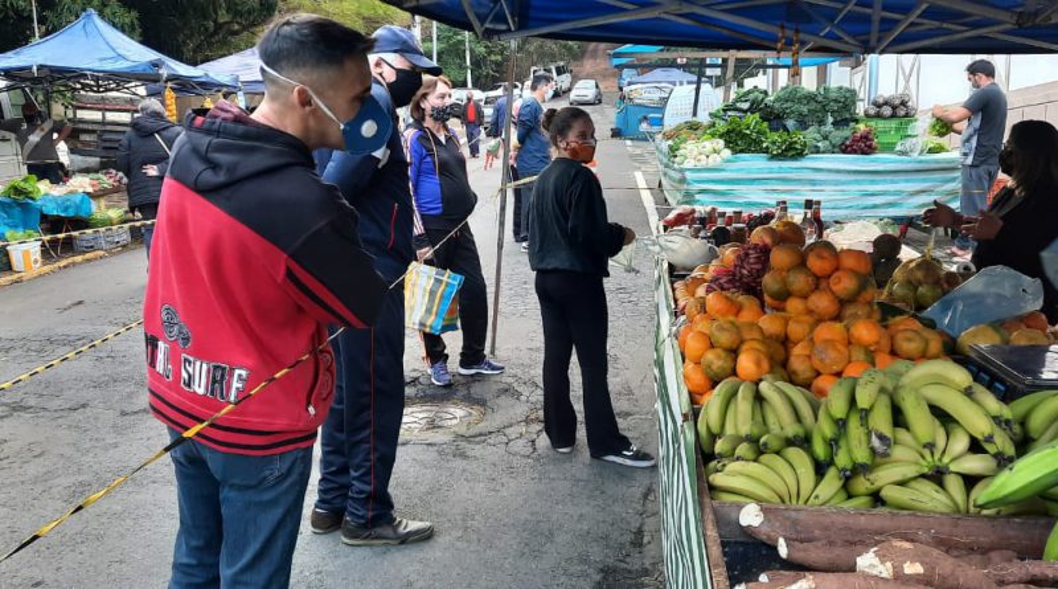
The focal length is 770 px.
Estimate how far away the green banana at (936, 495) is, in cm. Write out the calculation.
Opposite edges: (915, 479), (960, 513)
True size ~ 15.4 cm
Size in the image = sqrt((960 - 915)**2 + (513 - 479)**2) = 56 px
Distance from the camera = focal length * true size / size in the image = 770 * 15.4 / 56 = 211.8 cm
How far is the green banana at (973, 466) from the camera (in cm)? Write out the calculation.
Opposite edges: (948, 465), (998, 467)
True size ~ 13.8 cm
Size in the image = sqrt((998 - 948)**2 + (467 - 465)**2) = 50 px
Distance from the camera = focal length * true size / size in the image = 770 * 13.8 / 50 = 212.5 cm
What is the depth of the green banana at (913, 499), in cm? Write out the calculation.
Opposite edges: (879, 495), (955, 507)
True size ~ 20.8 cm
Size in the image = sqrt((955 - 879)**2 + (507 - 495)**2) = 77 px
Distance from the camera = focal length * true size / size in the image = 770 * 20.8 / 77 = 208.0 cm
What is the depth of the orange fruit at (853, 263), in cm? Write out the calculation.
Opposite edges: (838, 258), (872, 264)
True size ~ 15.7 cm
Size in the image = sqrt((872 - 838)**2 + (264 - 258)**2) = 35 px
Distance from the camera = focal length * true size / size in the image = 770 * 15.7 / 35 = 345.4 cm
